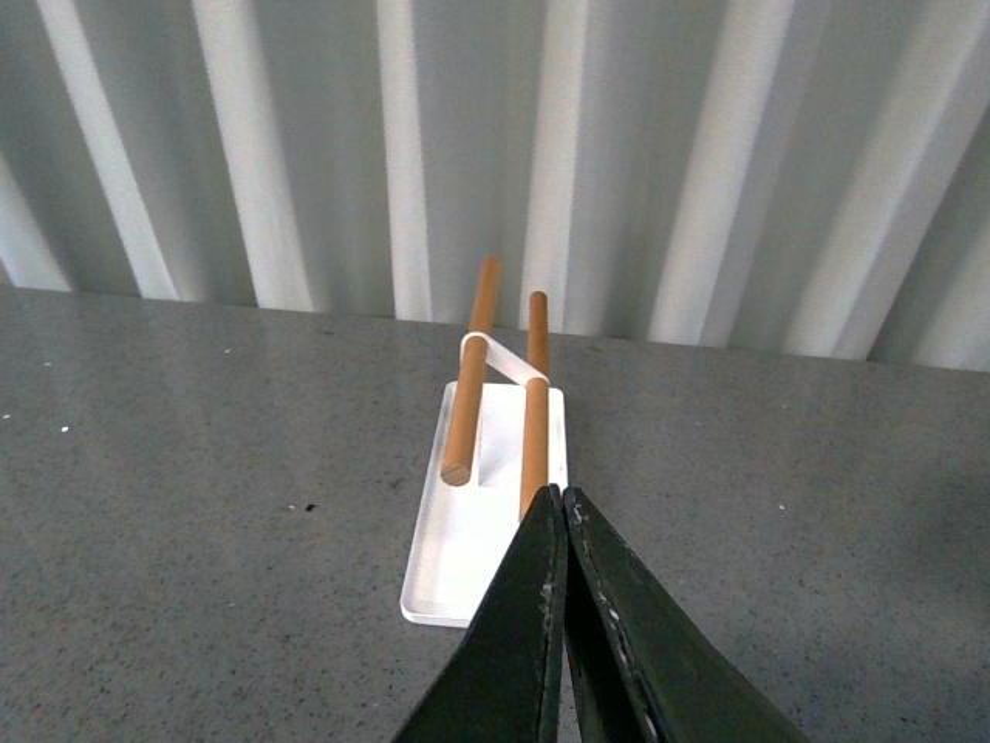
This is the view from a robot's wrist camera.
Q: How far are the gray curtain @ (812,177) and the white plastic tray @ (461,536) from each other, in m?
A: 0.482
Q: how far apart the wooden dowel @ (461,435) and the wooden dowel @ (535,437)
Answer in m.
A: 0.062
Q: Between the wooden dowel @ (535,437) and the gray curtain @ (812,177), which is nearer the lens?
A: wooden dowel
